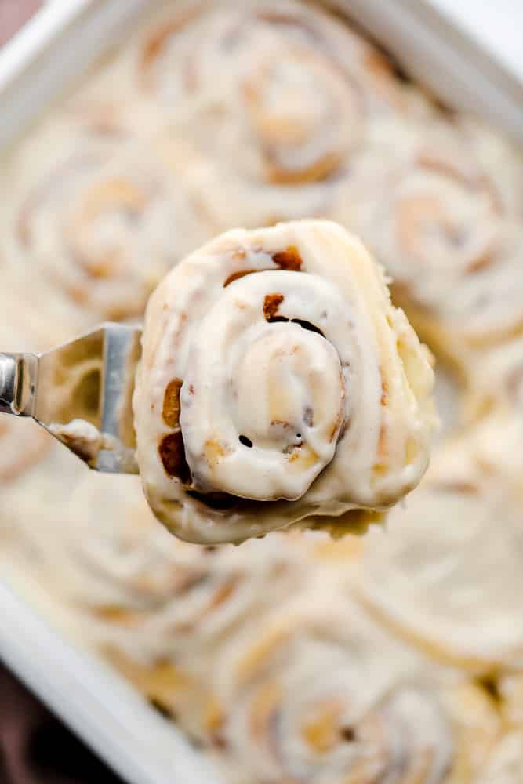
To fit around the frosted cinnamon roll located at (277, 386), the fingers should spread 8.4 cm.
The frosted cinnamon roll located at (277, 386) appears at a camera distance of 35.9 cm.
